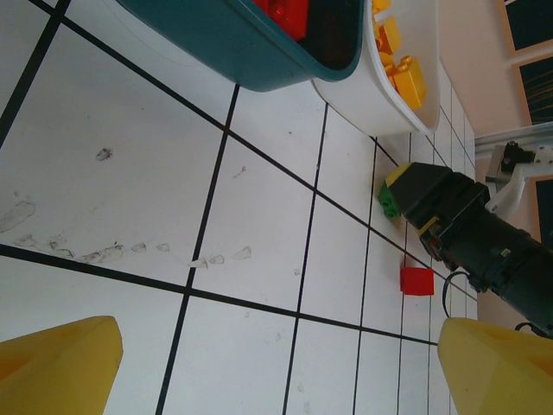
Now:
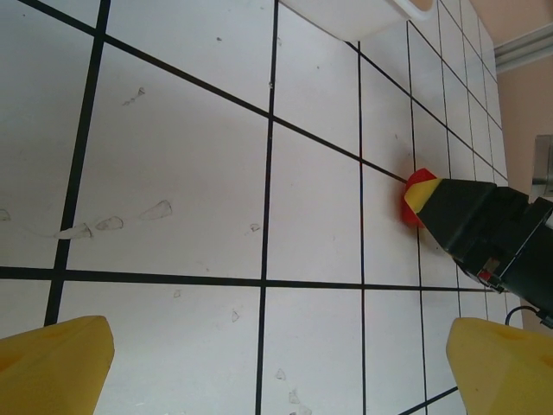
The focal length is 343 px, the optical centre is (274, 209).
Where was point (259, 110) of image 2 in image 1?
[308, 185]
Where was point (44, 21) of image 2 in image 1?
[200, 121]
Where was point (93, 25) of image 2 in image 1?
[224, 124]
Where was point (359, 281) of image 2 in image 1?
[358, 323]
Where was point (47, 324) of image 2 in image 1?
[178, 324]
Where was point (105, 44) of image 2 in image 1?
[228, 136]
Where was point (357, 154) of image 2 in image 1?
[367, 222]
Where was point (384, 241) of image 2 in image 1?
[379, 294]
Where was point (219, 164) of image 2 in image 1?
[281, 223]
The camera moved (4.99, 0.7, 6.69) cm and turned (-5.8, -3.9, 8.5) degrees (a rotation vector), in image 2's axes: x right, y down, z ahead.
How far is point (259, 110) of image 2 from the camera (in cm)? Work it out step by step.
Same point in image 1: (308, 185)
Lens distortion: small
With the camera's turn undone = (308, 185) rotated by (5.8, 3.9, -8.5) degrees = (326, 143)
Disparity in x = 326 - 259 = 67 px
Pixels from centre = 326 - 274 = 52 px
Depth = (focal length · move right - pixels from centre · move ahead) / disparity = (343 · 4.99 - 52 · 6.69) / 67 = (1711.57 - 347.88) / 67 = 1363.69 / 67 = 20.4 cm
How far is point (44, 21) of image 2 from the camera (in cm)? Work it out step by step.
Same point in image 1: (200, 121)
Lens distortion: small
With the camera's turn undone = (200, 121) rotated by (5.8, 3.9, -8.5) degrees = (207, 95)
Disparity in x = 207 - 44 = 163 px
Pixels from centre = 207 - 274 = -67 px
Depth = (focal length · move right - pixels from centre · move ahead) / disparity = (343 · 4.99 - (-67) · 6.69) / 163 = (1711.57 - (-448.23)) / 163 = 2159.8 / 163 = 13.3 cm
